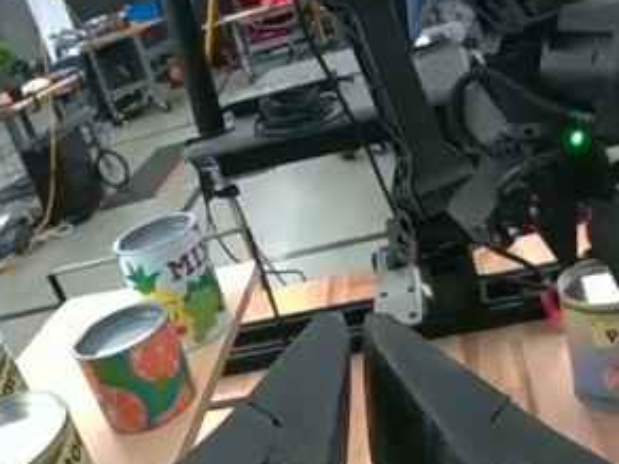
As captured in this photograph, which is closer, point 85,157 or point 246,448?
point 246,448

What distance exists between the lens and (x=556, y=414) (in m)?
0.547

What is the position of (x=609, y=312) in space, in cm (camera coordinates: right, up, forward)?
(21.5, -5.8, 49.7)

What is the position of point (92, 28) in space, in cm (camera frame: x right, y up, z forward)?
(-164.8, 154.2, 512.3)

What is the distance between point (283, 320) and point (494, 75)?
1.340 ft

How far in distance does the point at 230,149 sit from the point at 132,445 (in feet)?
2.372

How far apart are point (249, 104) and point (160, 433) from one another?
853mm

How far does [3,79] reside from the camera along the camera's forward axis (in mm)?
4695

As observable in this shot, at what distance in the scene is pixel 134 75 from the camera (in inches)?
218.32

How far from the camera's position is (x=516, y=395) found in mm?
580

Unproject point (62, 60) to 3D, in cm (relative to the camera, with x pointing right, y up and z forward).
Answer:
(-185.7, 129.1, 507.7)

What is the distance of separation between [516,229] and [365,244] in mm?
2530

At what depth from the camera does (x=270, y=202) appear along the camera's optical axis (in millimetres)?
3814

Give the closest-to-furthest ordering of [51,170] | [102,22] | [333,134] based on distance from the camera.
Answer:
[333,134] < [51,170] < [102,22]

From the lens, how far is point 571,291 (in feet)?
1.737

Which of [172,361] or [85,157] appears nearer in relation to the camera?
[172,361]

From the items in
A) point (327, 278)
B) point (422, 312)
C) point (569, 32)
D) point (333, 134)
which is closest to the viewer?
point (569, 32)

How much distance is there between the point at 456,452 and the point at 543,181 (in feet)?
1.373

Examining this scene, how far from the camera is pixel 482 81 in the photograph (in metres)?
0.470

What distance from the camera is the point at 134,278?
0.480 metres

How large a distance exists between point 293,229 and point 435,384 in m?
3.286

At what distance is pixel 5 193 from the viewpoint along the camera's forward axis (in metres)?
4.363

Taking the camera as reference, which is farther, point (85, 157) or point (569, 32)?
point (85, 157)
